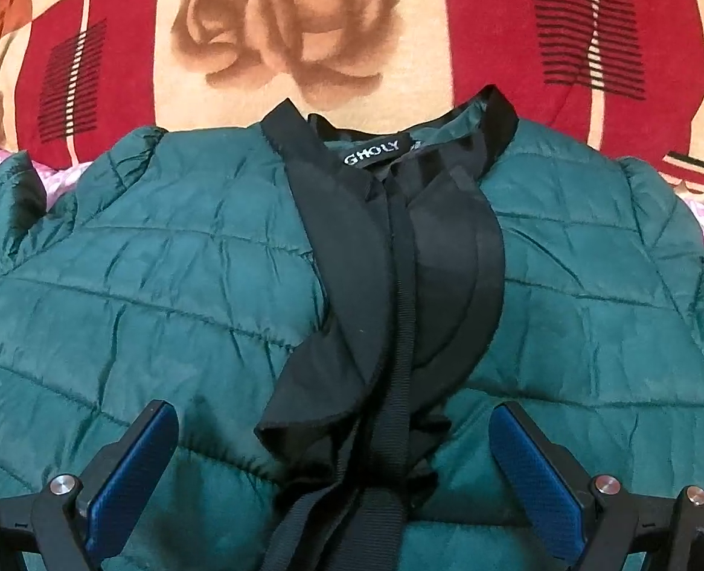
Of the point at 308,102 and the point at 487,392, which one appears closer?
the point at 487,392

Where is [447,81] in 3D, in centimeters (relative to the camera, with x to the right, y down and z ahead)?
(7.4, -15.4, 24.5)

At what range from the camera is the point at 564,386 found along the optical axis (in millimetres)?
128

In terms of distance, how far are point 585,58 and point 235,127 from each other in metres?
0.29

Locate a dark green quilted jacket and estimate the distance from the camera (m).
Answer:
(155, 318), 0.143 m

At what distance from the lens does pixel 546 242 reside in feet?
0.57

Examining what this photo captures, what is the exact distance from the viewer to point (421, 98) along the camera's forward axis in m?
0.26

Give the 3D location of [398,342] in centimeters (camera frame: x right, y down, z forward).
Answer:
(1.7, 2.1, 13.3)

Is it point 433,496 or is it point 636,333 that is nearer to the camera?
point 433,496

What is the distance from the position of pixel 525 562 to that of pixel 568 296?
0.383 ft

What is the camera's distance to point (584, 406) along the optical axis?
122mm

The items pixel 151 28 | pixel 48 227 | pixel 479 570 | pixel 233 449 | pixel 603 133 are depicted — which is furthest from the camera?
pixel 151 28

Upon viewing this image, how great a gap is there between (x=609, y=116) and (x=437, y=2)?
0.533 ft

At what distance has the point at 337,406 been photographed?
0.382ft

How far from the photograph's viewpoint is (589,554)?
0.04 meters

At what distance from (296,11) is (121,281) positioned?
0.811ft

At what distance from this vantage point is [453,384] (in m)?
0.13

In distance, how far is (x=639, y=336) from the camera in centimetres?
13.7
